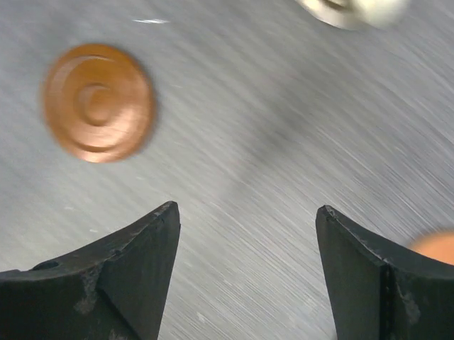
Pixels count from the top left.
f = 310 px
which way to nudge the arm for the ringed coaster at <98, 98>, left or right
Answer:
Left
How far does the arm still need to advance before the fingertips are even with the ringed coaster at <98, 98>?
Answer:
15.8 centimetres
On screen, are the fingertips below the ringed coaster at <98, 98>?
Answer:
Yes
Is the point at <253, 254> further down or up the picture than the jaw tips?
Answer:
Down
